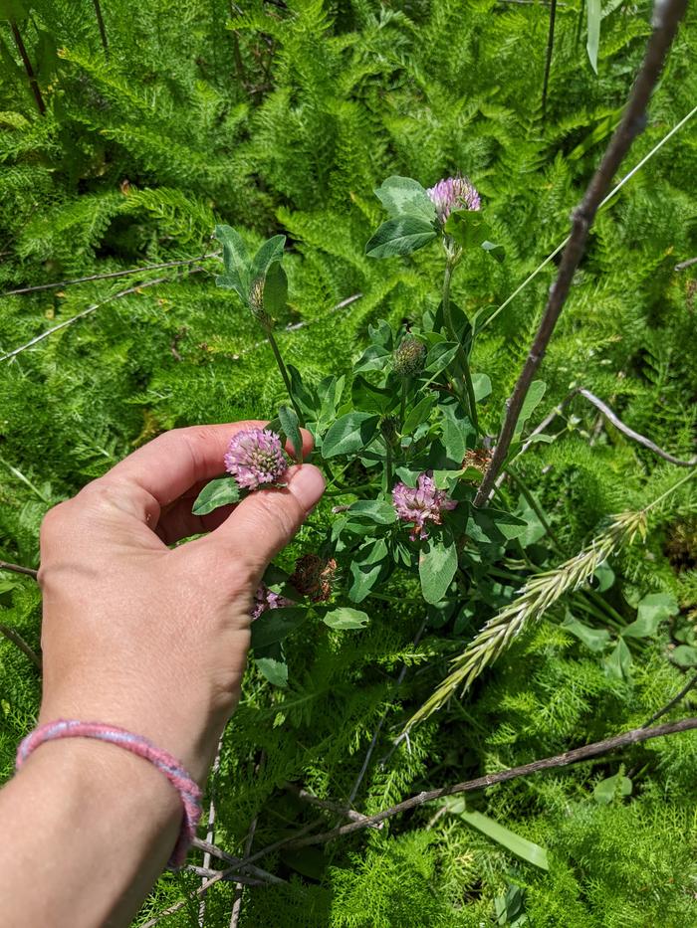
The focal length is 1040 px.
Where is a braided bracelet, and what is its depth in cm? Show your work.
Location: (136, 748)
Opposite edges: (49, 722), (200, 812)
Apparent size = √((200 − 49)² + (812 − 722)²) = 176 px
Real size ≈ 6.0 cm
Distance = focal length × real size / apparent size = 1040 × 6.0 / 176 = 35.5 cm
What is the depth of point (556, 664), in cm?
52.4
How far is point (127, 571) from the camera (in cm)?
38.0
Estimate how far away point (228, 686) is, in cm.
38.3
